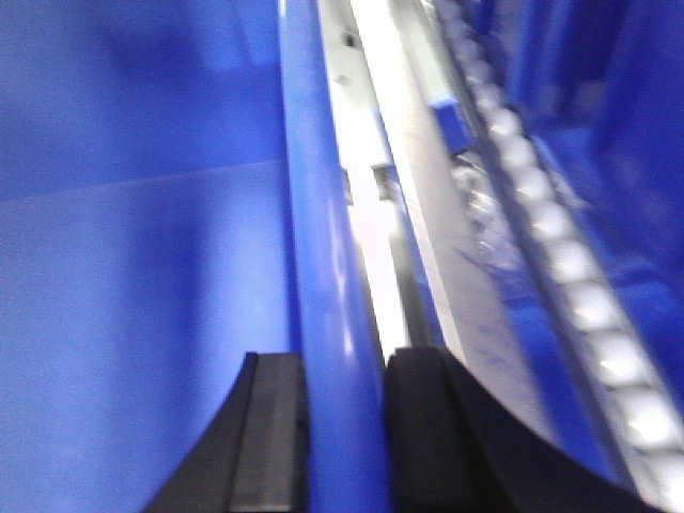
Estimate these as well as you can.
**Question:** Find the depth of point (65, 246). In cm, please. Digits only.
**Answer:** 34.1

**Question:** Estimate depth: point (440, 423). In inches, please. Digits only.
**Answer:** 3.5

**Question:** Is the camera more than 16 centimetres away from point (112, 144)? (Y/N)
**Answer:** Y

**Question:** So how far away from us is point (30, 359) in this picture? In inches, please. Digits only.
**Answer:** 12.1

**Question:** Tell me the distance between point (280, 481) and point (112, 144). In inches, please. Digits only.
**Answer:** 12.0

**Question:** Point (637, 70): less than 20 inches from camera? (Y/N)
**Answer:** Y

